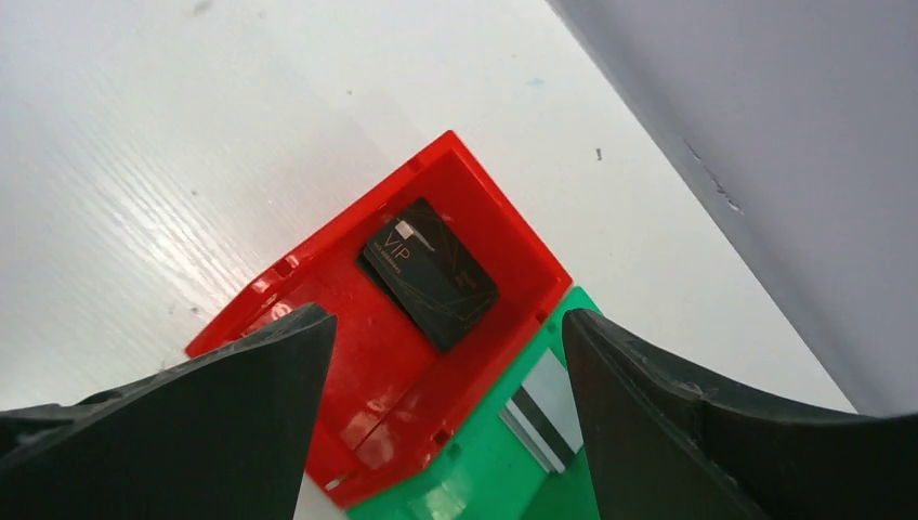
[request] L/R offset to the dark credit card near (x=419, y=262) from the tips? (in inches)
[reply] I'd say 0.8 in left.
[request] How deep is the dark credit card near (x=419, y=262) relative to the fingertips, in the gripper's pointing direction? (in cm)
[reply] 11.3 cm from the fingertips.
